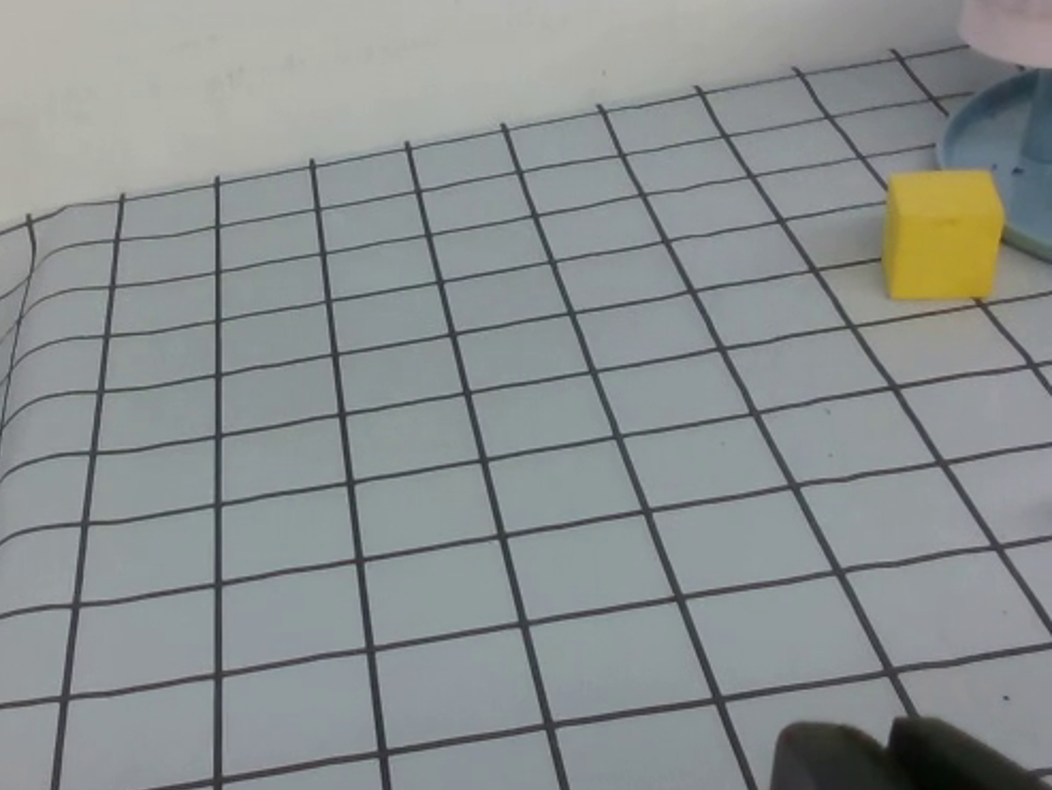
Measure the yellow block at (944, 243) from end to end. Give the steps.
True size ≈ 5.0 cm
Endpoints: (944, 171), (944, 297)
Apparent size = 297 - 171 = 126 px
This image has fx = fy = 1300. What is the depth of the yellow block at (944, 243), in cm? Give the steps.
Distance from the camera = focal length · true size / apparent size = 1300 · 5.0 / 126 = 51.6 cm
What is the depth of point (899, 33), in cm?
70.1
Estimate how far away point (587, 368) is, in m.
0.529
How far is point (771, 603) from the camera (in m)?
0.419
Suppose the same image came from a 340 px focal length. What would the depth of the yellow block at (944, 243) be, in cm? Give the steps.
Distance from the camera = focal length · true size / apparent size = 340 · 5.0 / 126 = 13.5 cm
